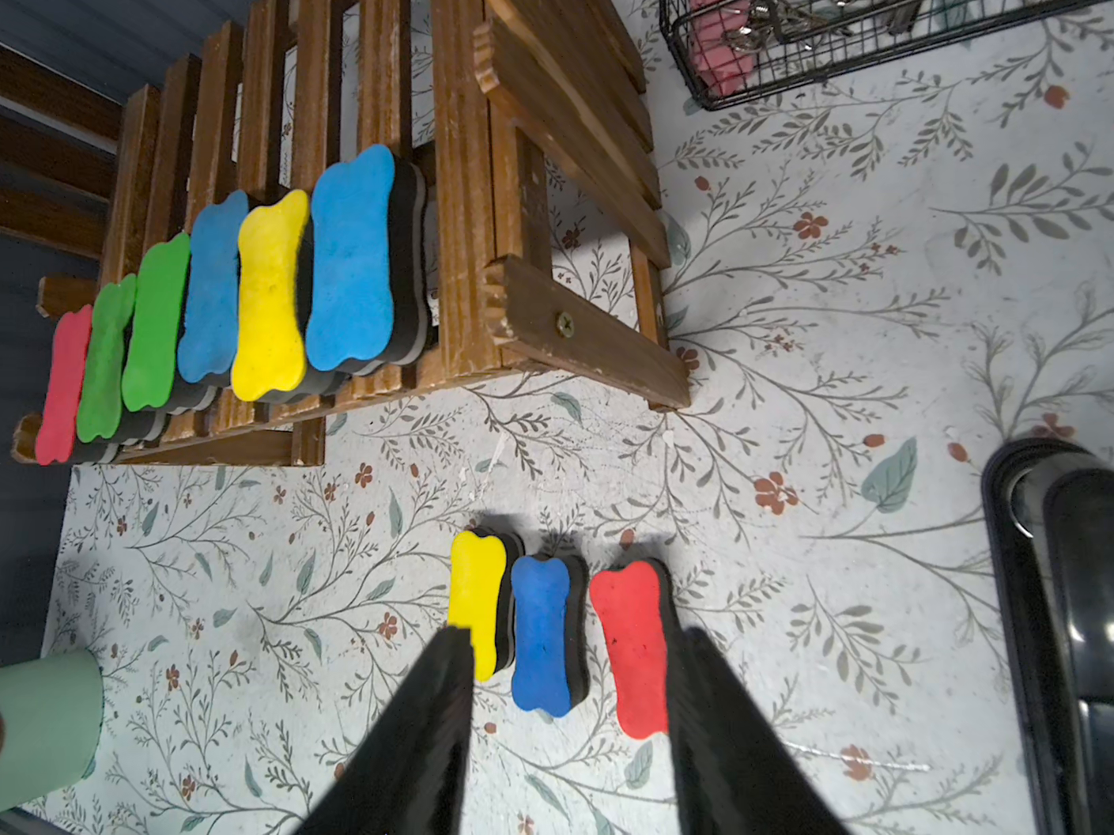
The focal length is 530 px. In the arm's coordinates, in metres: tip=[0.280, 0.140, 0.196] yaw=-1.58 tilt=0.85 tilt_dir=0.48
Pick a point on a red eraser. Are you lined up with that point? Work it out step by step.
Red eraser: pixel (632, 589)
Where the gripper would land if lowered straight down: (762, 560)
Gap right in the image ≈ -0.060 m
Gap up in the image ≈ -0.014 m
Image right, in the arm's axes = (cos(yaw), sin(yaw)) = (cos(-1.58), sin(-1.58)) = (-0.009, -1.000)
Image up, in the arm's axes = (-sin(yaw), cos(yaw)) = (1.000, -0.009)
Move = gap right * image right + gap up * image up = -0.060 * (-0.009, -1.000) + (-0.014) * (1.000, -0.009) = (-0.013, 0.060) m
Target = tip + move = (0.280, 0.140) + (-0.013, 0.060) = (0.267, 0.200) m
Length of the move = sqrt((-0.013)^2 + 0.060^2) = 0.061 m
Lined up (within 0.02 m)? 0.061 >= 0.02, so no
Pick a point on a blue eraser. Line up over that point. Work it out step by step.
Blue eraser: pixel (547, 579)
Where the gripper would land if lowered straight down: (762, 560)
Gap right in the image ≈ -0.108 m
Gap up in the image ≈ -0.013 m
Image right, in the arm's axes = (cos(yaw), sin(yaw)) = (cos(-1.58), sin(-1.58)) = (-0.009, -1.000)
Image up, in the arm's axes = (-sin(yaw), cos(yaw)) = (1.000, -0.009)
Move = gap right * image right + gap up * image up = -0.108 * (-0.009, -1.000) + (-0.013) * (1.000, -0.009) = (-0.012, 0.108) m
Target = tip + move = (0.280, 0.140) + (-0.012, 0.108) = (0.268, 0.248) m
Length of the move = sqrt((-0.012)^2 + 0.108^2) = 0.109 m
Lined up already (within 0.02 m)? 0.109 >= 0.02, so no
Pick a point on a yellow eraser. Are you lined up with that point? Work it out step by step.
Yellow eraser: pixel (268, 362)
Where the gripper would land if lowered straight down: (762, 560)
Gap right in the image ≈ -0.134 m
Gap up in the image ≈ 0.069 m
Image right, in the arm's axes = (cos(yaw), sin(yaw)) = (cos(-1.58), sin(-1.58)) = (-0.009, -1.000)
Image up, in the arm's axes = (-sin(yaw), cos(yaw)) = (1.000, -0.009)
Move = gap right * image right + gap up * image up = -0.134 * (-0.009, -1.000) + 0.069 * (1.000, -0.009) = (0.070, 0.133) m
Target = tip + move = (0.280, 0.140) + (0.070, 0.133) = (0.350, 0.273) m
Length of the move = sqrt(0.070^2 + 0.133^2) = 0.150 m
Lined up (within 0.02 m)? 0.150 >= 0.02, so no
